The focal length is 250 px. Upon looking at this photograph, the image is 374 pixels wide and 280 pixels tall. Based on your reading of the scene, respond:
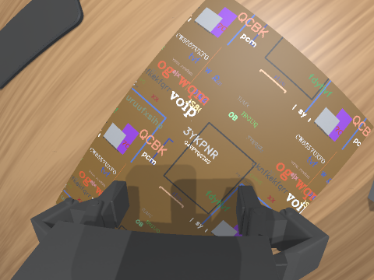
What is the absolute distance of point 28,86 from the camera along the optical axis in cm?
22.4

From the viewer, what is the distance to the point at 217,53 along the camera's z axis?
0.157 meters

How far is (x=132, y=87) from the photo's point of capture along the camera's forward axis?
17.0cm

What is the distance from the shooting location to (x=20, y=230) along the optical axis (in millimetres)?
251

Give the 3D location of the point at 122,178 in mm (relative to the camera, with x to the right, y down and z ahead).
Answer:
(-48, 29, 180)

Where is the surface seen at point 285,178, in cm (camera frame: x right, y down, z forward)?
(6.6, 2.6, 15.7)

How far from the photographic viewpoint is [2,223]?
0.850ft

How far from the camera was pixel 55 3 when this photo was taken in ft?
0.656

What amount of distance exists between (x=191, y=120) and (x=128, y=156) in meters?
0.053

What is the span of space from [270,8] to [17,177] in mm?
311

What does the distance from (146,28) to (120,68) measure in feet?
0.133

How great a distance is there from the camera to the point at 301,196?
0.511 feet

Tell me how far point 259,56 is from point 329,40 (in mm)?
73

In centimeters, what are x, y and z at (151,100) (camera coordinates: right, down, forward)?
(-2.5, -2.7, 16.9)

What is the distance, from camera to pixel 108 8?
0.198m

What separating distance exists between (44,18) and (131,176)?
184mm

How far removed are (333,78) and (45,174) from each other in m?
0.284

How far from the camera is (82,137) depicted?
216 mm
